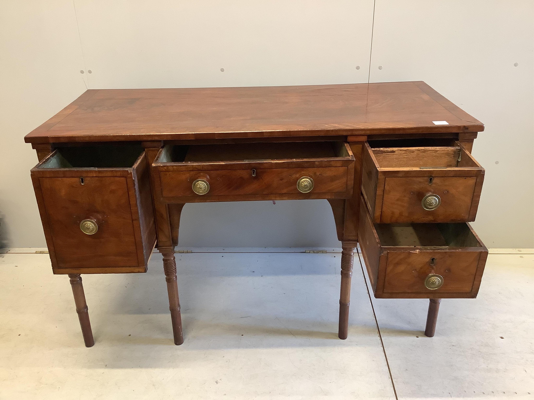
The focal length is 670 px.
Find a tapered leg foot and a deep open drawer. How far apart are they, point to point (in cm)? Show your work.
Tapered leg foot: pixel (173, 293), depth ≈ 213.6 cm
Deep open drawer: pixel (253, 171), depth ≈ 186.7 cm
Difference across the image ≈ 46.0 cm
Depth difference = 213.6 − 186.7 = 26.9 cm
Straight-line distance = √(difference across the image² + depth difference²) = √(46.0² + 26.9²) = 53.3 cm
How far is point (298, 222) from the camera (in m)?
2.69
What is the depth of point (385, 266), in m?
1.82
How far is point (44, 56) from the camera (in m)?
2.41
